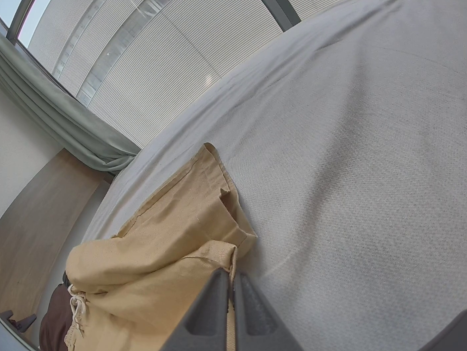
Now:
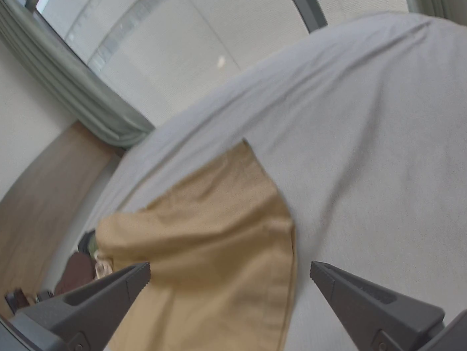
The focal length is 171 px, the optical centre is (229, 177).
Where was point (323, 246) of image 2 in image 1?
[304, 281]
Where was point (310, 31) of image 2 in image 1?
[284, 31]
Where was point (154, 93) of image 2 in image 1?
[136, 114]
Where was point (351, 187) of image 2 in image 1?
[342, 177]
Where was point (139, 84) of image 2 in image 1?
[121, 107]
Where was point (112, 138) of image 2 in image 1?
[99, 164]
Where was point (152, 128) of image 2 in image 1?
[139, 150]
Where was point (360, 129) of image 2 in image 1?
[344, 100]
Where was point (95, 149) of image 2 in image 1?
[83, 177]
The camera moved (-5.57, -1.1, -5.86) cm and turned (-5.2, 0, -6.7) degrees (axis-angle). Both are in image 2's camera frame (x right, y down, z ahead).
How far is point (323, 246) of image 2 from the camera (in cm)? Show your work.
In image 1: (304, 281)
Lens distortion: too large to triangulate
Depth by eye ≈ 14.8 cm
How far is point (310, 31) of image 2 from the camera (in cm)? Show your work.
In image 1: (284, 31)
Lens distortion: too large to triangulate
Depth by eye ≈ 77.0 cm
